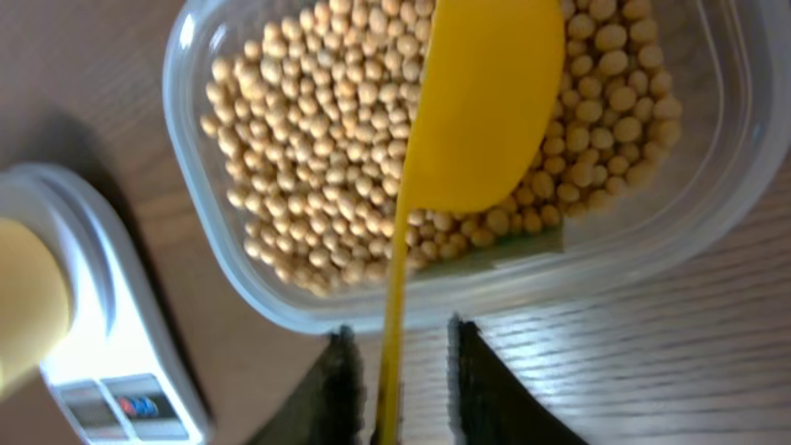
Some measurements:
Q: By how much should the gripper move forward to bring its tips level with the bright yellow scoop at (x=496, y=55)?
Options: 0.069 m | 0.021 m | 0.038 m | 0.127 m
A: 0.038 m
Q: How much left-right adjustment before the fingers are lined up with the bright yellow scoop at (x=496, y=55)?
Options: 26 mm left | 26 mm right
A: 26 mm right
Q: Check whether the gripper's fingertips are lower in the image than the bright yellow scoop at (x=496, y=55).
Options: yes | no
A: yes
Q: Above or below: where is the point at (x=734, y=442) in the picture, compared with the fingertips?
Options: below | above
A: below
